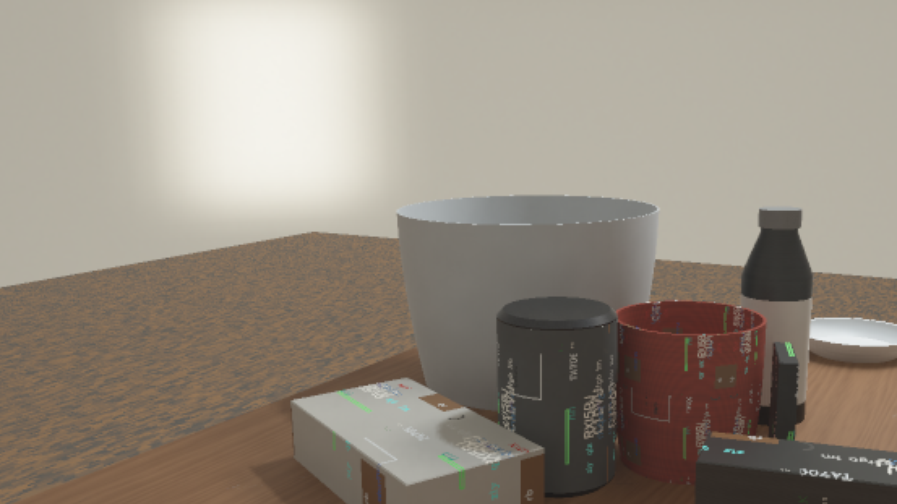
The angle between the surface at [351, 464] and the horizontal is 90 degrees.
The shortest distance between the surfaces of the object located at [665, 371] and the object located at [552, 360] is 5 millimeters.
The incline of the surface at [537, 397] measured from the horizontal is 90 degrees.
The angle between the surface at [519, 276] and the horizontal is 85 degrees.
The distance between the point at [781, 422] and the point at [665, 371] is 80 millimeters.
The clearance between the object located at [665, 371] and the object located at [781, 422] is 7 millimeters.
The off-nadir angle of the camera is 81 degrees.
